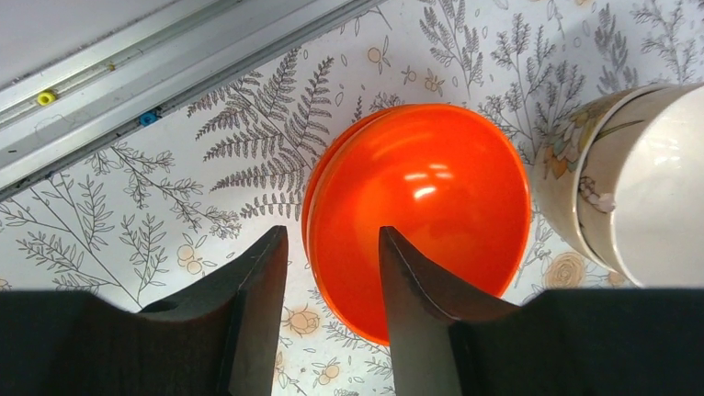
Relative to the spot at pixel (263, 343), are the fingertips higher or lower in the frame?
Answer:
The fingertips are higher in the frame.
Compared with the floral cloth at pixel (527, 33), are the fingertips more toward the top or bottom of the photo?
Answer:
The fingertips are nearer the bottom of the photo than the floral cloth at pixel (527, 33).
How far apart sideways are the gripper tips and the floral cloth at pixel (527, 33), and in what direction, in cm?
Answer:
The left/right gap between the gripper fingers and the floral cloth at pixel (527, 33) measures 12.6 cm to the right.
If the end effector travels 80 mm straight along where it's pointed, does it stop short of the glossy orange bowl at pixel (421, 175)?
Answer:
no
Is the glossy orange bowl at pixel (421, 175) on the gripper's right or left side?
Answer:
Horizontally, the glossy orange bowl at pixel (421, 175) is offset from the gripper to the right.
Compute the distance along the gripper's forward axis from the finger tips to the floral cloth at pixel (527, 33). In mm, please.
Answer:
The forward offset of the floral cloth at pixel (527, 33) from the gripper's fingertips along the gripper's axis is 161 mm.
